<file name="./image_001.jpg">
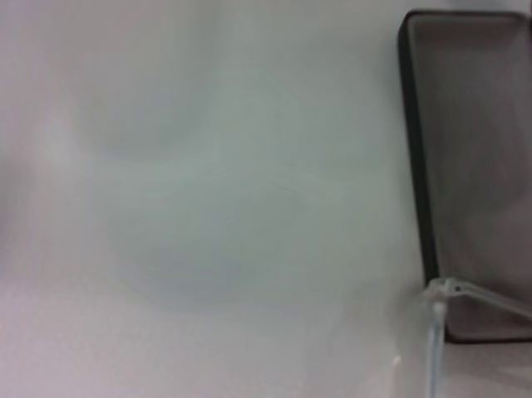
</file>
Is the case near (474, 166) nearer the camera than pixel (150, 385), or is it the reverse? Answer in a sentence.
From the camera's viewpoint, the closer of the case near (474, 166) and pixel (150, 385) is pixel (150, 385).
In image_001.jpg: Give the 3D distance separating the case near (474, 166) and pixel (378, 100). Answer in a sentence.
The actual distance between the case near (474, 166) and pixel (378, 100) is close to 6.0 cm.
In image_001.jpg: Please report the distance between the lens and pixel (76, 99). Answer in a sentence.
In camera coordinates, pixel (76, 99) has a depth of 26.2 cm.
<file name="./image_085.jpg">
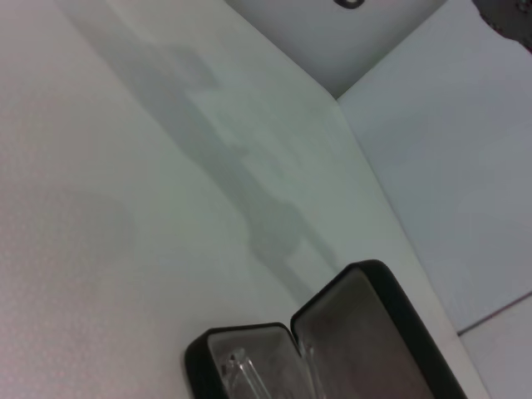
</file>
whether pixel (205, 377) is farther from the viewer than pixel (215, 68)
nope
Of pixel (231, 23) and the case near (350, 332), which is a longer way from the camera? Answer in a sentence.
Of pixel (231, 23) and the case near (350, 332), the one sitting further away is pixel (231, 23).
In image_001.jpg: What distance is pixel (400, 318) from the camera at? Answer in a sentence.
Pixel (400, 318) has a depth from the camera of 24.4 cm.
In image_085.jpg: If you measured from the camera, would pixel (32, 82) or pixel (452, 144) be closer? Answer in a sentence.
Of pixel (32, 82) and pixel (452, 144), nearest the camera position is pixel (32, 82).
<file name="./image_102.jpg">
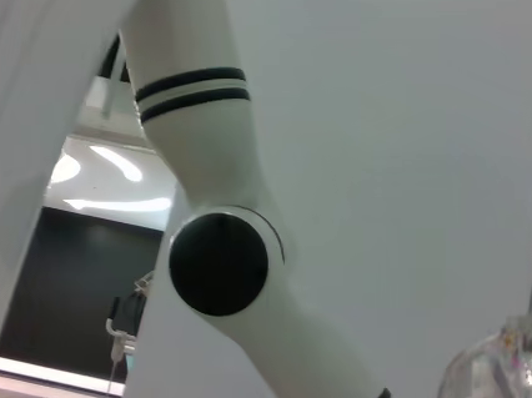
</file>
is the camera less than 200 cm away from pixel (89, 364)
nope
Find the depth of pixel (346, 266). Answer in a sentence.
The range from the camera to pixel (346, 266) is 76.8 cm.
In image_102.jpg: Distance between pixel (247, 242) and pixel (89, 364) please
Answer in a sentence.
A straight line from pixel (247, 242) to pixel (89, 364) would be 410.5 cm long.
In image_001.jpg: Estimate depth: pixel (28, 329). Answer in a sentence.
Pixel (28, 329) appears at a camera distance of 22.8 cm.
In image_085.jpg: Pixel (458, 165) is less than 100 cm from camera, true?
yep
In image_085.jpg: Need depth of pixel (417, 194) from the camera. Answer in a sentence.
The depth of pixel (417, 194) is 58.8 cm.
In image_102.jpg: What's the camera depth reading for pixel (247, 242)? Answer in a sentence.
Looking through the camera, pixel (247, 242) is about 43.1 cm away.
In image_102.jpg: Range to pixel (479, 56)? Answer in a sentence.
The camera depth at pixel (479, 56) is 79.6 cm.
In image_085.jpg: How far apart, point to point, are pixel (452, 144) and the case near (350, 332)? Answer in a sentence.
As the crow flies, pixel (452, 144) to the case near (350, 332) is 40.1 cm.
